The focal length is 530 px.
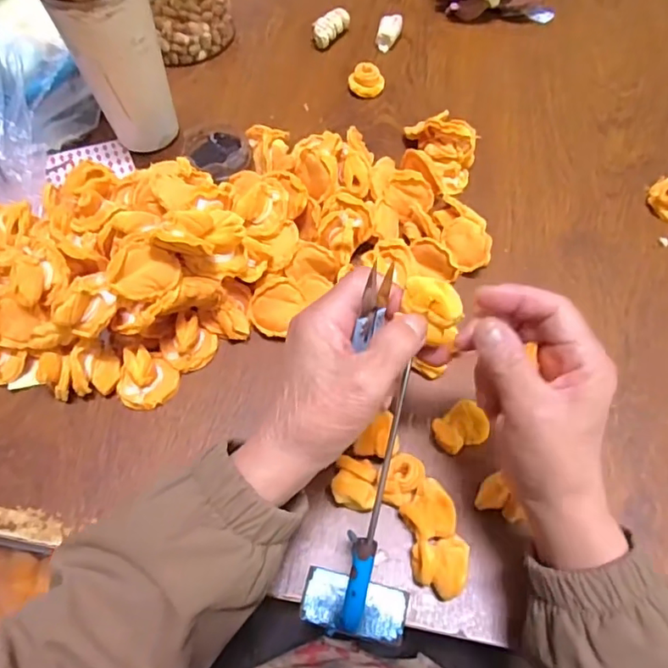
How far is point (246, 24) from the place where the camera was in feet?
2.110

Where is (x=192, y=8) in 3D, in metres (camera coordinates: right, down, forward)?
(-0.160, -0.369, 0.602)

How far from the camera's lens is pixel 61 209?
0.486 metres

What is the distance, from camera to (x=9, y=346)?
1.359 ft

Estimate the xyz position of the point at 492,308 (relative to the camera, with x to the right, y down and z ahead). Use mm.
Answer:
(88, -14, 289)

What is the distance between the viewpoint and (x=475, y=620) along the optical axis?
1.138ft

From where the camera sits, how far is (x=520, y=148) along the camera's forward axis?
0.547 meters

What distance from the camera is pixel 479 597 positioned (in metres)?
0.354

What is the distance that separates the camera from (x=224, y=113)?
571mm

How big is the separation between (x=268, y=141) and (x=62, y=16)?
183 millimetres

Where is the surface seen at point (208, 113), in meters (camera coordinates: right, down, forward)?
(-0.134, -0.237, 0.570)

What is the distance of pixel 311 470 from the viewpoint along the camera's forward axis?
10.78 inches

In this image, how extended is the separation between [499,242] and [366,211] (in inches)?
5.32

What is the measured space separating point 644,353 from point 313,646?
1.196 ft

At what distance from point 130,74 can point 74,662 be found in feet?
1.431

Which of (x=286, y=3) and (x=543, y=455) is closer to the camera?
(x=543, y=455)

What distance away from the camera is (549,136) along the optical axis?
55.4cm

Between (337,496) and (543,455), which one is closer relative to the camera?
(543,455)

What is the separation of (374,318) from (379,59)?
452 millimetres

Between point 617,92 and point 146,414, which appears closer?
point 146,414

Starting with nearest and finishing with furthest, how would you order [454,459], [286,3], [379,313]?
[379,313]
[454,459]
[286,3]

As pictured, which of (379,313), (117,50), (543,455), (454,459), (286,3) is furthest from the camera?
(286,3)

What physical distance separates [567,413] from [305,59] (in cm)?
53.4
